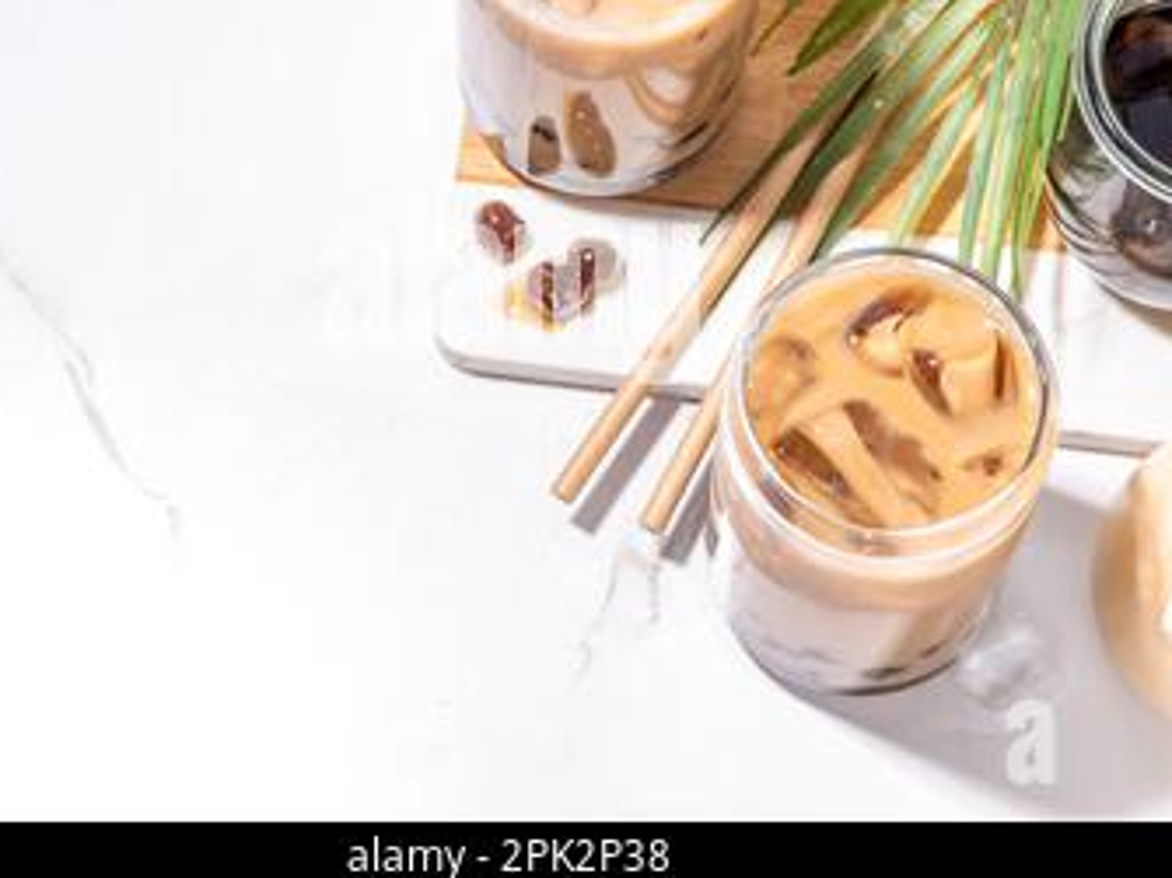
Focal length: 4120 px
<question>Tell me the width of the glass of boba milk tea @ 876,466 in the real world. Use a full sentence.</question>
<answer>The estimated width of the glass of boba milk tea @ 876,466 is 7.5 centimetres.</answer>
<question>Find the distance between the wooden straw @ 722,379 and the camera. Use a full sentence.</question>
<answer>The wooden straw @ 722,379 appears at a camera distance of 102.2 centimetres.</answer>
